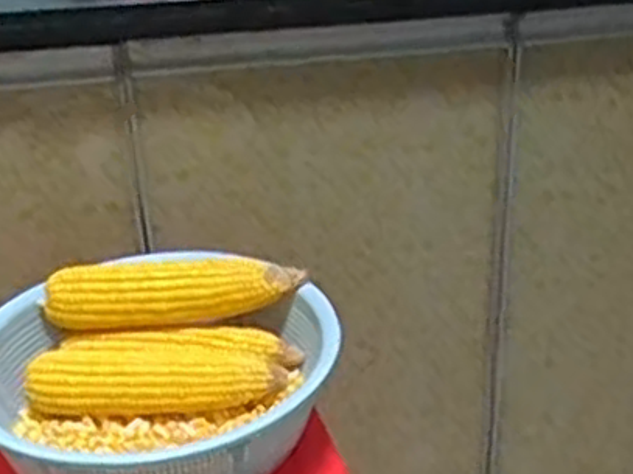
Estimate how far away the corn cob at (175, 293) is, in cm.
81.3
